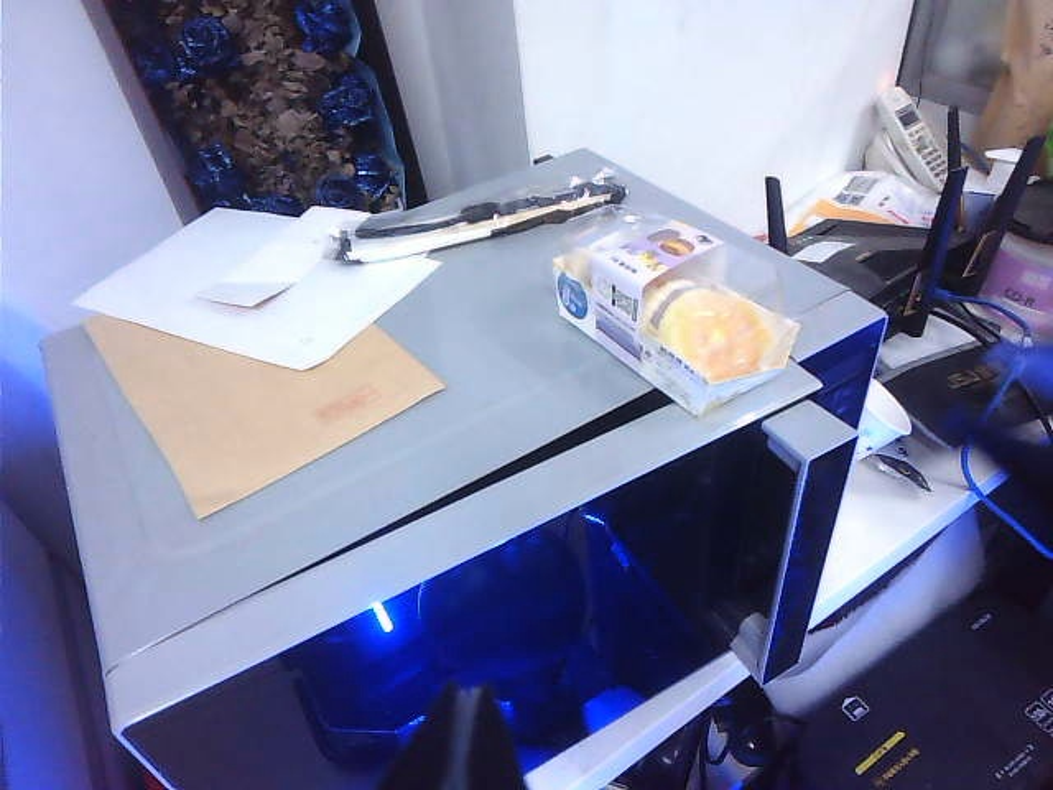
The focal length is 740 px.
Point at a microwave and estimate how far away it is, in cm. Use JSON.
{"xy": [561, 542], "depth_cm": 37.5}
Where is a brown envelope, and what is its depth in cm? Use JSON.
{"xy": [236, 420], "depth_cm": 41.8}
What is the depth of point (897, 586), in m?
0.814
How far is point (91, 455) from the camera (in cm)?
40.8
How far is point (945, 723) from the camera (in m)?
0.760
